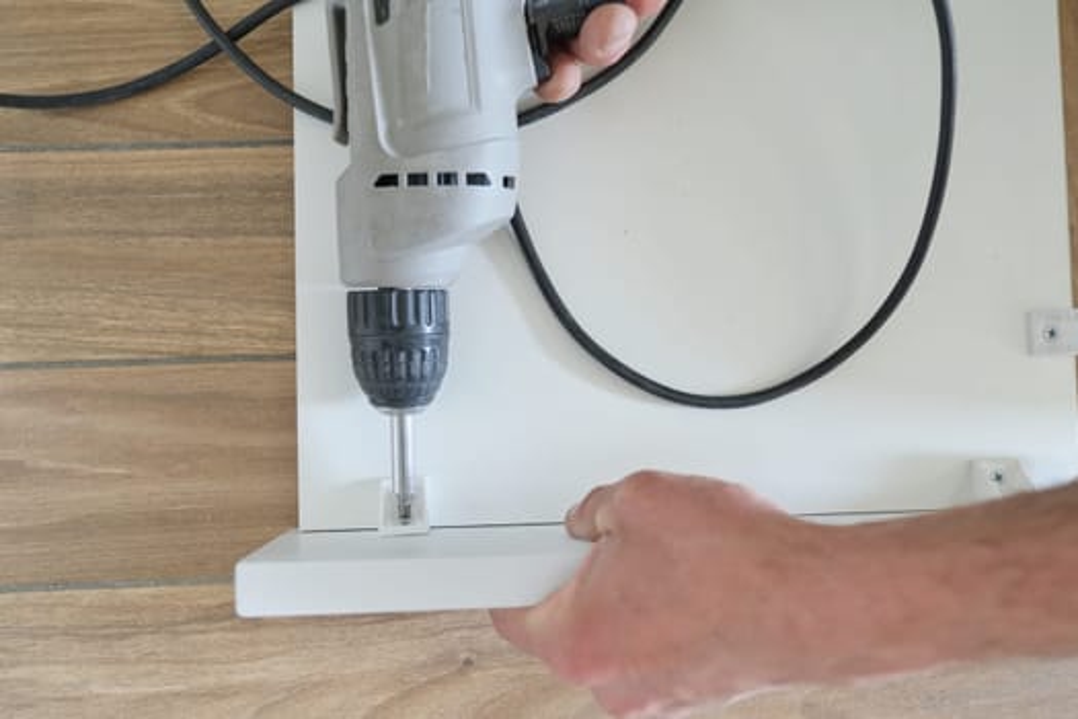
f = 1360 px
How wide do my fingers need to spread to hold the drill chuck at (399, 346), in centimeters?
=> About 4.2 centimeters, judging by the image.
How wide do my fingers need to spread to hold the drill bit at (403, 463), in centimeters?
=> About 0.8 centimeters, judging by the image.
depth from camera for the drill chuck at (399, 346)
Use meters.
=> About 0.587 meters.
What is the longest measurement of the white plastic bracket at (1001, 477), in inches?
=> Best guess, 1.3 inches.
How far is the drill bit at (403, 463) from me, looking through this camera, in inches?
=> Close to 24.1 inches.
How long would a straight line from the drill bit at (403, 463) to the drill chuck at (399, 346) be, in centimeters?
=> 5.8 centimeters
